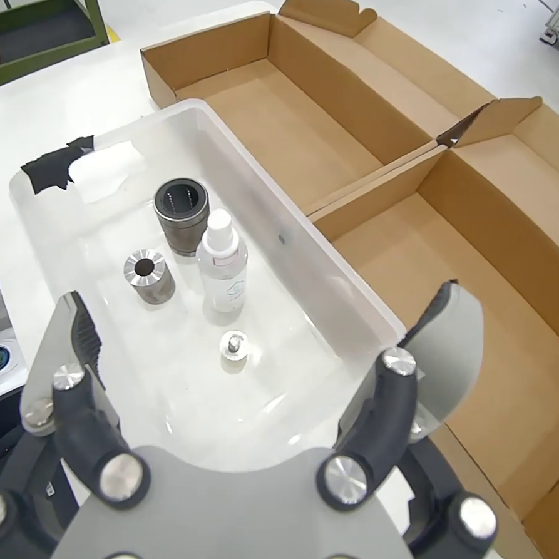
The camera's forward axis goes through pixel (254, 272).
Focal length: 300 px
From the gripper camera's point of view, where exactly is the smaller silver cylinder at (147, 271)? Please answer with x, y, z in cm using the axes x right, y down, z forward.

(-9.7, 0.1, 27.7)

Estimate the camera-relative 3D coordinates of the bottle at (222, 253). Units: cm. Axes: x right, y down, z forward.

(-2.0, -1.2, 20.4)

